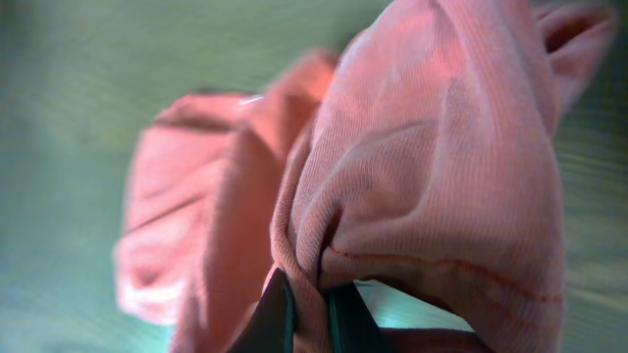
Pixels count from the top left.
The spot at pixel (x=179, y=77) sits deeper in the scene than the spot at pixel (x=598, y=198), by 3 inches.
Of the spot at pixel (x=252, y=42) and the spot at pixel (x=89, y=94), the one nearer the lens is the spot at pixel (x=252, y=42).
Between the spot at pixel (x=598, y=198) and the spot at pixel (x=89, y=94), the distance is 17 inches.
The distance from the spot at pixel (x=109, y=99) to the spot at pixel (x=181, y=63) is 3 inches.
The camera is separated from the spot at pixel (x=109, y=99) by 12 inches.
